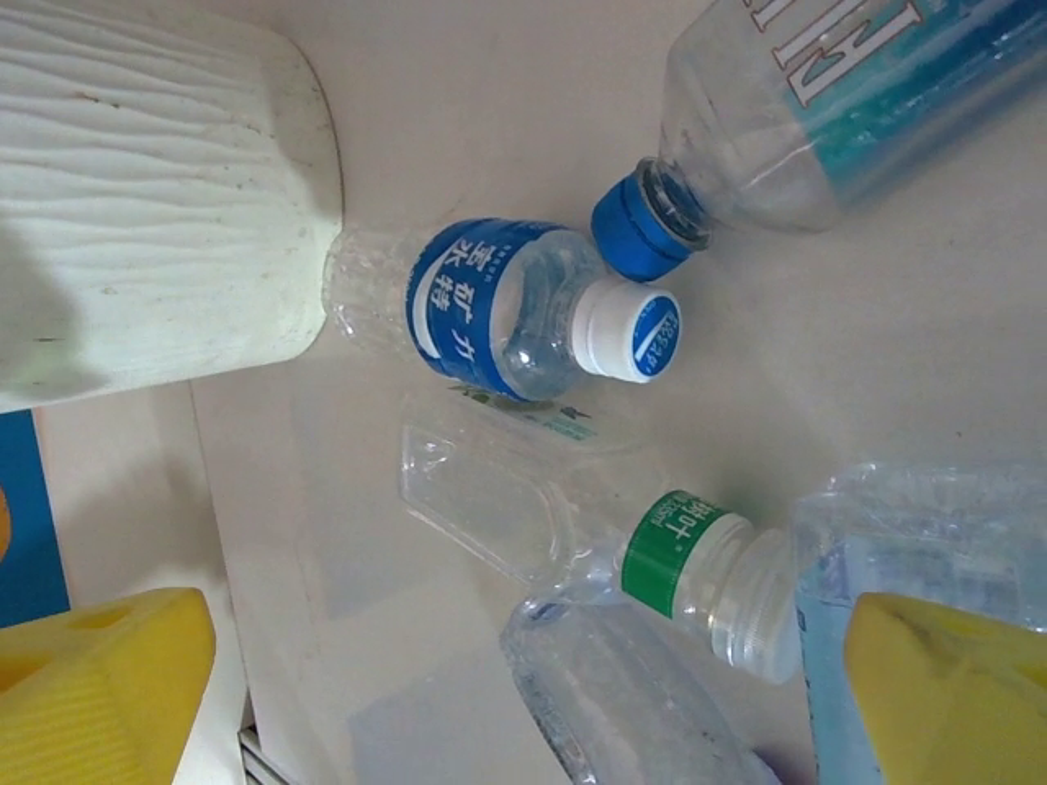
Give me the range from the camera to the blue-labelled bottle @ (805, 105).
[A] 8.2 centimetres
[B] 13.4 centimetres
B

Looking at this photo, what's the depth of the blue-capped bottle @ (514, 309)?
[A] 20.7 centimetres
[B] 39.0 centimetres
A

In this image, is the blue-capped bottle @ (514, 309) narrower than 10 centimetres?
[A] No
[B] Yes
B

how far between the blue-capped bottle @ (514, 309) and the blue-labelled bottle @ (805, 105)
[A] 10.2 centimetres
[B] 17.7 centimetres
A

